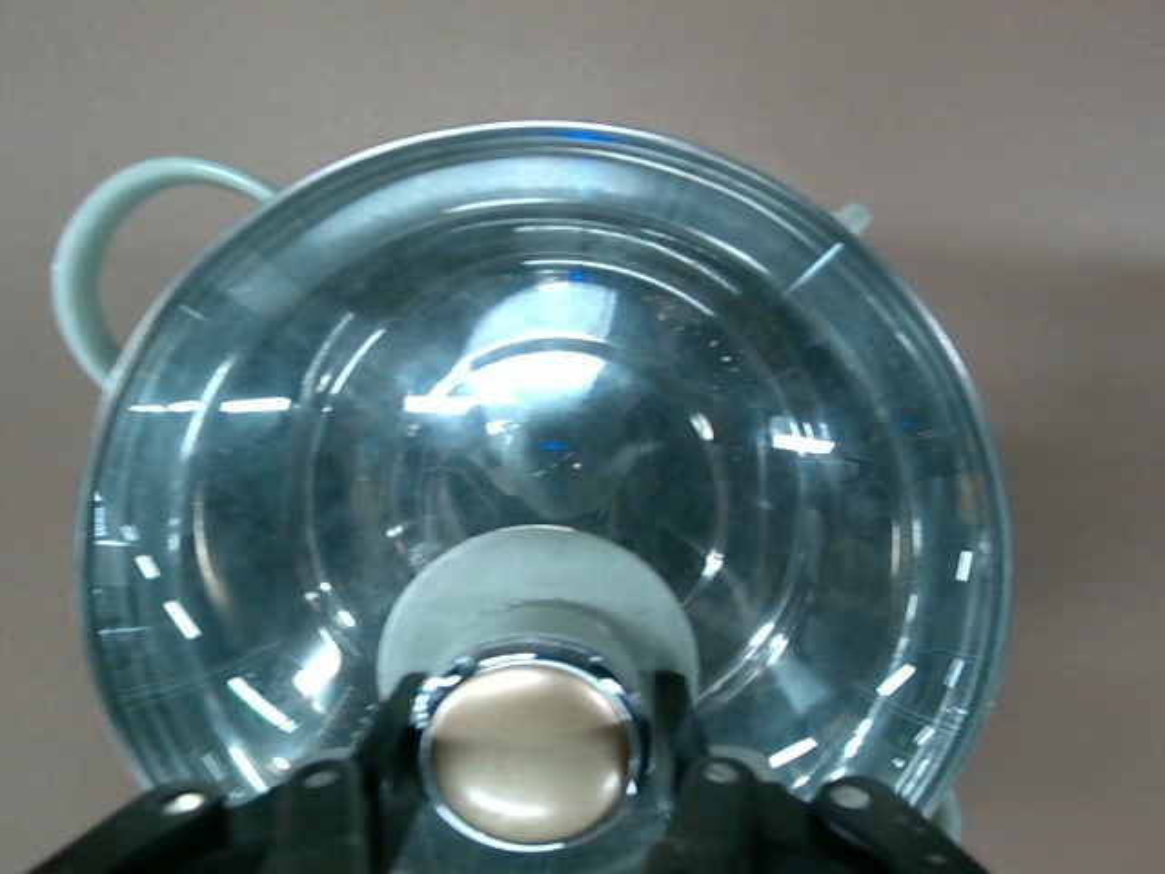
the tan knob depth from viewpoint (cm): 13
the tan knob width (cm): 4
